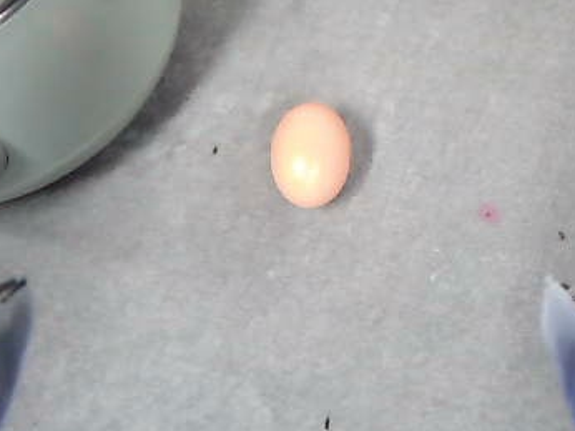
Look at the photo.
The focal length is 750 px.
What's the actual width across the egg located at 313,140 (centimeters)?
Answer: 4.2
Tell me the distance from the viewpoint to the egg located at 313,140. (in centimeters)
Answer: 38.5
